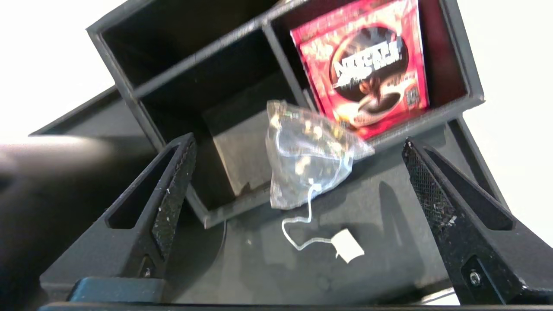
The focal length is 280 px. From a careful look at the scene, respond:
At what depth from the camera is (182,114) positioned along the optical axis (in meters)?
0.19

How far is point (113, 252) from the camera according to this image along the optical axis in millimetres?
65

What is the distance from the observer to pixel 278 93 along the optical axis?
0.684 feet

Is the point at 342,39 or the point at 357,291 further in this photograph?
the point at 357,291

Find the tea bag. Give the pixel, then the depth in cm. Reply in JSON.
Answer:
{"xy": [305, 155], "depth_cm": 12.9}

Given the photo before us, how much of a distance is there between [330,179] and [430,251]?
12.7cm

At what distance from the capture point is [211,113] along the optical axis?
216 mm

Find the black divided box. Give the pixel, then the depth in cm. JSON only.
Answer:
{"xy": [129, 90], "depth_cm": 14.8}

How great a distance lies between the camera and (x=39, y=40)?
0.25 meters

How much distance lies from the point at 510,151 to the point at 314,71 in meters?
0.15

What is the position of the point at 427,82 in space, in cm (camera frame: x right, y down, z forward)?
(9.0, -4.6, 17.1)

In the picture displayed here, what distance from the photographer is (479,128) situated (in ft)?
0.66

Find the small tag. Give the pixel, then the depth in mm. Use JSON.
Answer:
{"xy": [348, 245], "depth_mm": 213}

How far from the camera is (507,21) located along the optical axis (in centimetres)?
19.2

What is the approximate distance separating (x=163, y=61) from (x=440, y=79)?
0.17 meters

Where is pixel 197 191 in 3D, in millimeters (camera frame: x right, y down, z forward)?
(-49, 20, 167)

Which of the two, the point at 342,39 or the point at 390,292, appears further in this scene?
the point at 390,292

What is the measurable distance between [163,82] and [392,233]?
0.18 metres

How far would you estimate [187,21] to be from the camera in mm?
158

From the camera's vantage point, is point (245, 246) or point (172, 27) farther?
point (245, 246)

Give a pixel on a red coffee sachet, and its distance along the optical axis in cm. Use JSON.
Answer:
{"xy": [367, 64], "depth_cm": 16.2}
